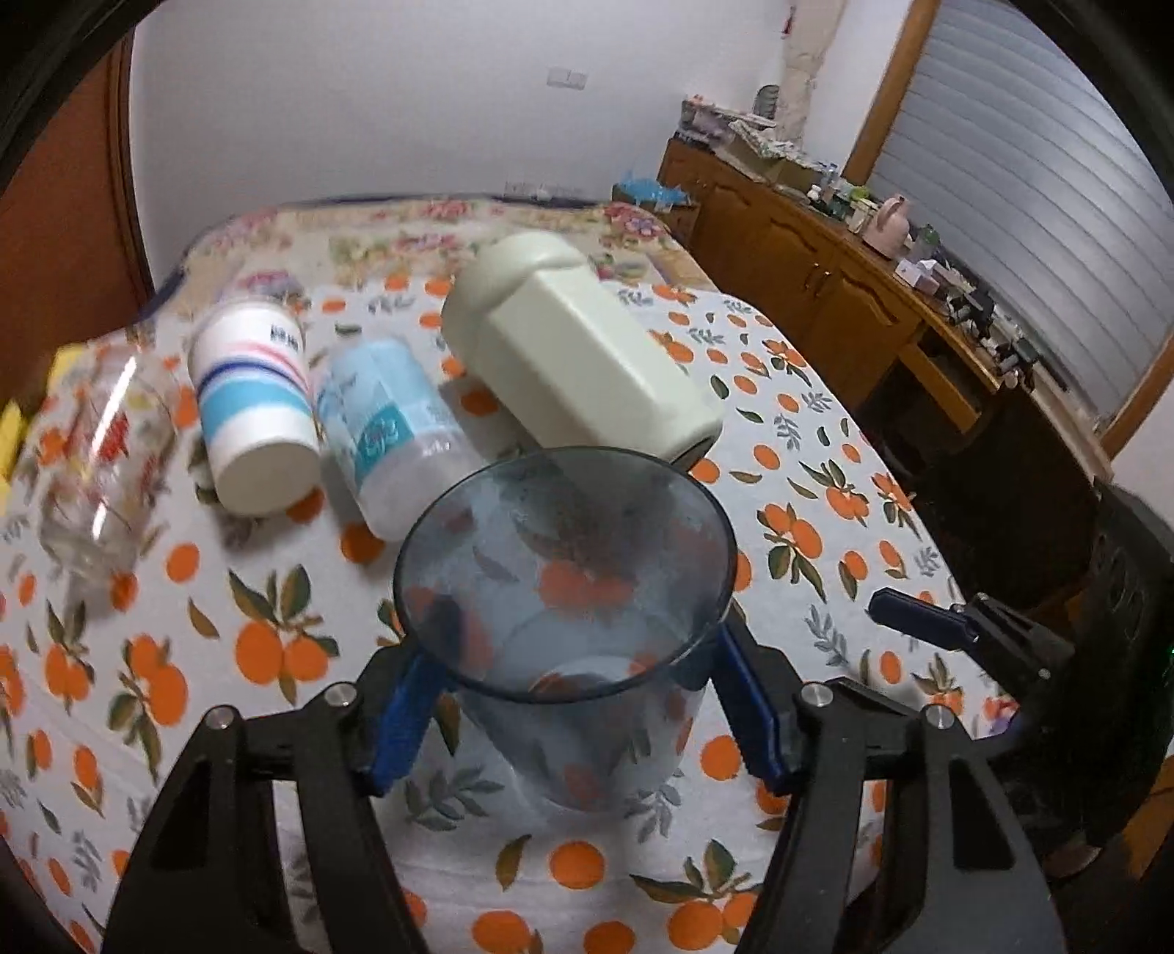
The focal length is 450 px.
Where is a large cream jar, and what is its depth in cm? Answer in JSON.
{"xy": [579, 366], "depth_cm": 18.4}
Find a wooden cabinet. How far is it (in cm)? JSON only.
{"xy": [843, 293], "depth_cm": 118.9}
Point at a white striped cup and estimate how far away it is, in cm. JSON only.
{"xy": [249, 410], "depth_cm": 14.2}
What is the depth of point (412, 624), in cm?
8.4
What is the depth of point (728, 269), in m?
1.636
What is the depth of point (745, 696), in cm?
8.0
